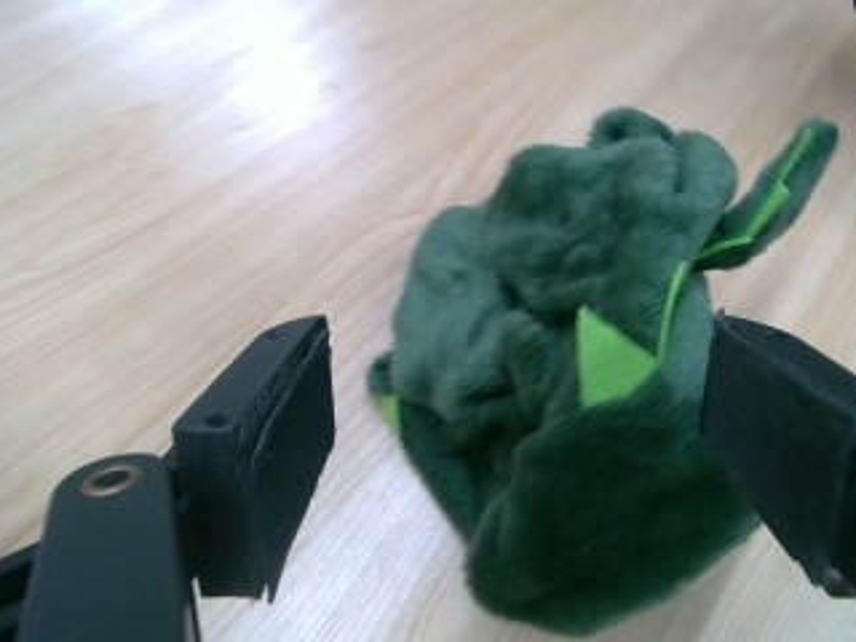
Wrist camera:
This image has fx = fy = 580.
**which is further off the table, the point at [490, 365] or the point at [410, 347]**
The point at [490, 365].

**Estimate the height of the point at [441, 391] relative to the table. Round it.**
4 centimetres.

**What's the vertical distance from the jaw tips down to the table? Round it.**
10 centimetres.

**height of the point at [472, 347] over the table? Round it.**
5 centimetres.

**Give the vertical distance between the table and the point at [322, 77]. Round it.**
0 centimetres.

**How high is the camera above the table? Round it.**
20 centimetres.

